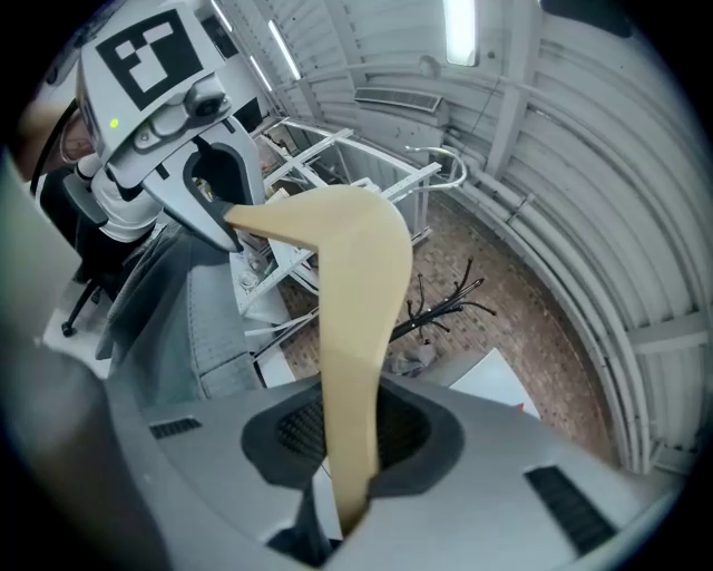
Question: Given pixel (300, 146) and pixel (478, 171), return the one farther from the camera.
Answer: Of pixel (300, 146) and pixel (478, 171), the one sitting further away is pixel (300, 146).

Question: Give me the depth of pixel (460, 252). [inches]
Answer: The distance between the lens and pixel (460, 252) is 50 inches.

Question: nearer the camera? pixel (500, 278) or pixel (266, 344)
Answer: Depth-wise, of pixel (500, 278) and pixel (266, 344), the nearer is pixel (500, 278).

